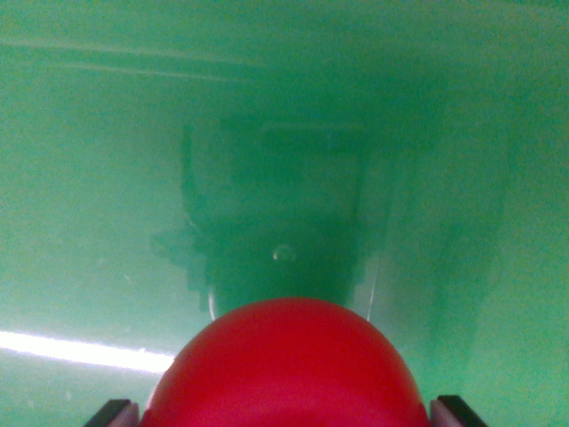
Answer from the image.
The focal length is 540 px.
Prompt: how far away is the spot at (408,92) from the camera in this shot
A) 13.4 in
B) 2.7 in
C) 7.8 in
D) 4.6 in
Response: C) 7.8 in

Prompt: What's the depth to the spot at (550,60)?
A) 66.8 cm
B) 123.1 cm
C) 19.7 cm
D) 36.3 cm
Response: C) 19.7 cm

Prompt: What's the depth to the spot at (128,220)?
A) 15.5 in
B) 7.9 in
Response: B) 7.9 in

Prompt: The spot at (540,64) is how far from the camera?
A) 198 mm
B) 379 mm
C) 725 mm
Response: A) 198 mm

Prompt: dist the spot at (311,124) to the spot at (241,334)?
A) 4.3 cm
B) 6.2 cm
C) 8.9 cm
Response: C) 8.9 cm

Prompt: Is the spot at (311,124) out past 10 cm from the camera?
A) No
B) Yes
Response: B) Yes

